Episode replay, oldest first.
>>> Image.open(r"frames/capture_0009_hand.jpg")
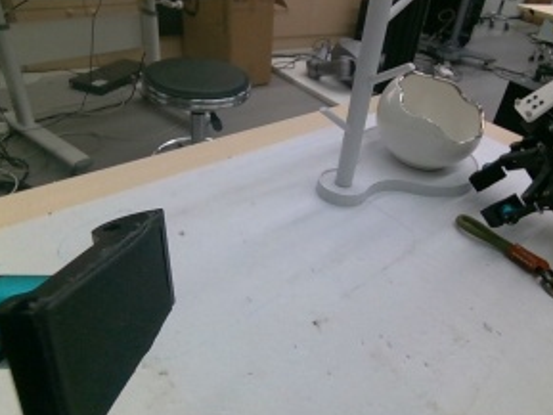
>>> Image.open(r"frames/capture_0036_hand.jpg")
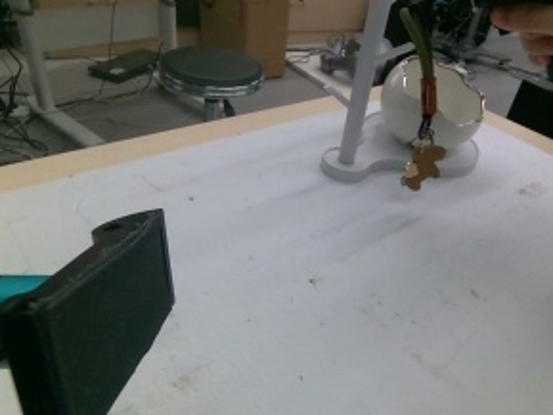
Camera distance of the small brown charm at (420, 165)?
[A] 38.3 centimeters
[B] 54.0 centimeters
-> A
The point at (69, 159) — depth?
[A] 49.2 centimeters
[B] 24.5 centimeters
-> A
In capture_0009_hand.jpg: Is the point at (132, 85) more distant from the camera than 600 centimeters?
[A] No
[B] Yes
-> A
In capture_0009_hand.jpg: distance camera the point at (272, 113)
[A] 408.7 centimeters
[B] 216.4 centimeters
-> B
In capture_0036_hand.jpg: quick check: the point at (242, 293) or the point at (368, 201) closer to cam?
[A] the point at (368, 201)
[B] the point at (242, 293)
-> B
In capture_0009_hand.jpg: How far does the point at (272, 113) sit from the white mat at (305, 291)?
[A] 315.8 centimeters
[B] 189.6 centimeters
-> B
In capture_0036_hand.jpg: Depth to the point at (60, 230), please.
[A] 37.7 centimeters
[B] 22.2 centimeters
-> A
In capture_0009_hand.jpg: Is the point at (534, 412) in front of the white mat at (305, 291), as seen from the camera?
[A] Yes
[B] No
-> A
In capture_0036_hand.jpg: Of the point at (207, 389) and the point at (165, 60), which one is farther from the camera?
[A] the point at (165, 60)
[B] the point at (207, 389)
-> A
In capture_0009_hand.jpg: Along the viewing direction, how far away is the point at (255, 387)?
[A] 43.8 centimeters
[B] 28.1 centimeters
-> B
